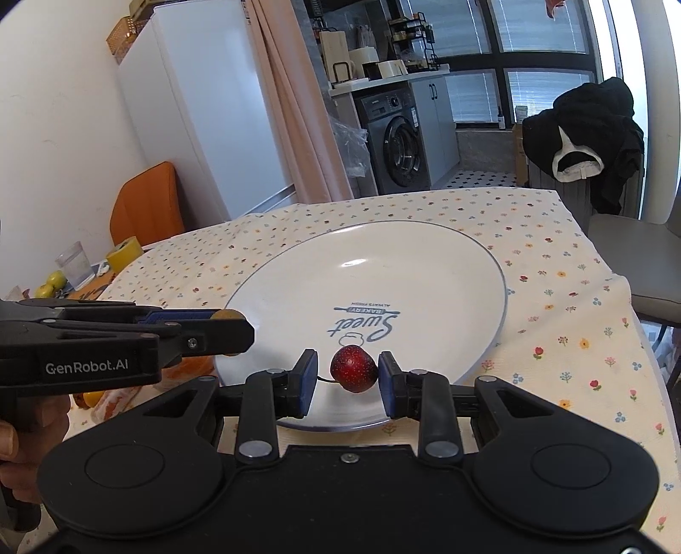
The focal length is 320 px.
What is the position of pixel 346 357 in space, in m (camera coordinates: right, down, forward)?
(-0.002, 0.033, 0.138)

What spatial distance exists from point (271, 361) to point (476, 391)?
16.9cm

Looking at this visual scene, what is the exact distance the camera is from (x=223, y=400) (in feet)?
0.276

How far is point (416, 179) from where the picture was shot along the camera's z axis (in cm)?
195.0

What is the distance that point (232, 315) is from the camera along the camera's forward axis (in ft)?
0.541

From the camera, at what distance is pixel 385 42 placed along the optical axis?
7.008 ft

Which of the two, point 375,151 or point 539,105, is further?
point 539,105

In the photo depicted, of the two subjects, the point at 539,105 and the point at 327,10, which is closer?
the point at 327,10

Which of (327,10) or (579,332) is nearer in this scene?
(579,332)

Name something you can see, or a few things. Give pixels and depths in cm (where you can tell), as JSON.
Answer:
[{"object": "yellow tape roll", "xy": [124, 254], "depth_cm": 51.0}, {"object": "white plate", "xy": [383, 264], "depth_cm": 27.9}, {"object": "glass", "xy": [77, 264]}, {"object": "small dark red fruit", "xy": [353, 374], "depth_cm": 13.4}]

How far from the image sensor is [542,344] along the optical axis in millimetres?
172

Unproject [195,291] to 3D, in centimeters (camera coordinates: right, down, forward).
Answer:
(-19.0, 1.2, 36.0)

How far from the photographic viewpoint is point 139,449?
4.7cm

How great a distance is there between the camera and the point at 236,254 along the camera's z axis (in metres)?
0.418

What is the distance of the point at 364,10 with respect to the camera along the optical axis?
201.5 cm

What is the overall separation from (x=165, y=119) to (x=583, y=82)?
2654mm

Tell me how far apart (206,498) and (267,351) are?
0.640 feet

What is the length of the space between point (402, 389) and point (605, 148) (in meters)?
1.025
